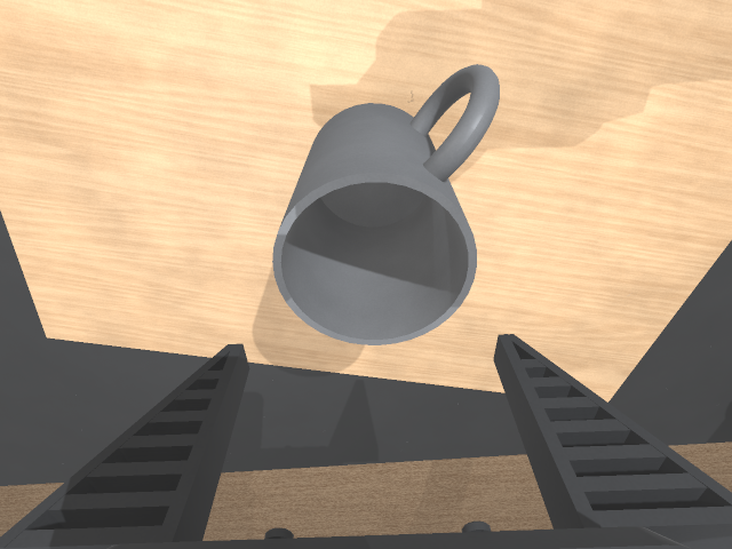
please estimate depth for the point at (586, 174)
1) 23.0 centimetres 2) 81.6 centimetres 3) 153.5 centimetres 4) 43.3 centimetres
1)
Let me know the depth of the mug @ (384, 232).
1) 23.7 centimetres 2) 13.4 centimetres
1)
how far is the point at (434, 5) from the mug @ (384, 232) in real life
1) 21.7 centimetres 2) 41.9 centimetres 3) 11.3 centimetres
3)
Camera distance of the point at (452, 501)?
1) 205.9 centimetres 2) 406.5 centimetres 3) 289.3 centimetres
1)
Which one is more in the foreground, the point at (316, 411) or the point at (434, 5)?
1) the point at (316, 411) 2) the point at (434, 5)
2)
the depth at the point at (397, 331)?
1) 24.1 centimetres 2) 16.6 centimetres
2)
